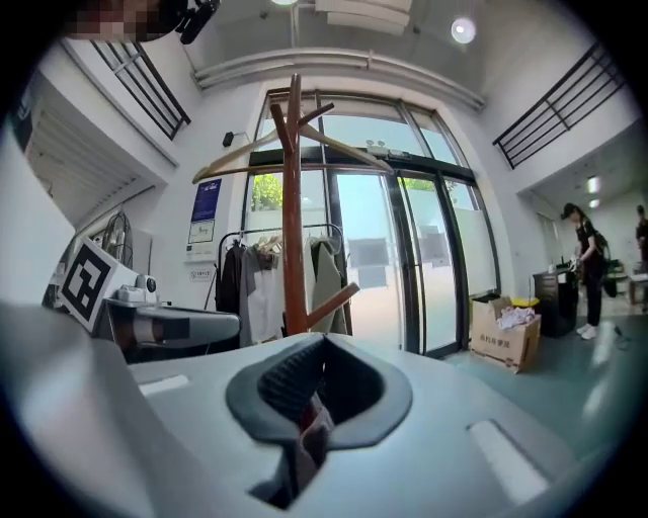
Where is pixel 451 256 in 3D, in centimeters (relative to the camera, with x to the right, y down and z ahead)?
(155.0, -5.3, 158.6)

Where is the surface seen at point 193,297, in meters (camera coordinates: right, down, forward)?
(-1.169, 0.331, 1.095)

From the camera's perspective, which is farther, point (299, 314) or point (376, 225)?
point (376, 225)

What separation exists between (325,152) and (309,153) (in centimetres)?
19.4

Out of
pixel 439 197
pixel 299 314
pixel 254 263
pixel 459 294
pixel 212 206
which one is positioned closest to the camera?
pixel 299 314

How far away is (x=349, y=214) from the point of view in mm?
1590

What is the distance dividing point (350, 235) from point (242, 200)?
121.8 cm

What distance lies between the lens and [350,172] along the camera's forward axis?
1.672 metres

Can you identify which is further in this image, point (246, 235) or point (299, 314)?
point (246, 235)

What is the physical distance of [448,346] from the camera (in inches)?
56.09

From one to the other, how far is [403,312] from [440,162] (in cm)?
221.8

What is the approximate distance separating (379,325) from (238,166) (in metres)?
2.198

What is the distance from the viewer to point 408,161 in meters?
1.652

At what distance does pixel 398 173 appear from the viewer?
166.6 centimetres

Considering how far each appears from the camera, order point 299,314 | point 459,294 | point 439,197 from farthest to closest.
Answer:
point 439,197 → point 459,294 → point 299,314

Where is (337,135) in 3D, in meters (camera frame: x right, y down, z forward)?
(0.162, -1.686, 1.712)

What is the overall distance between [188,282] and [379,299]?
1.835 meters

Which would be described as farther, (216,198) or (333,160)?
(333,160)

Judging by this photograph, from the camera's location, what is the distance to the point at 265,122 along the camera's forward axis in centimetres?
177.1

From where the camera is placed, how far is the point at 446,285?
153.2 centimetres

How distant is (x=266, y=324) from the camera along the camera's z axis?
1.064 m

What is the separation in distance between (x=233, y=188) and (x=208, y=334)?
1575 millimetres

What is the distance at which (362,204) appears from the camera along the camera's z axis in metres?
1.622
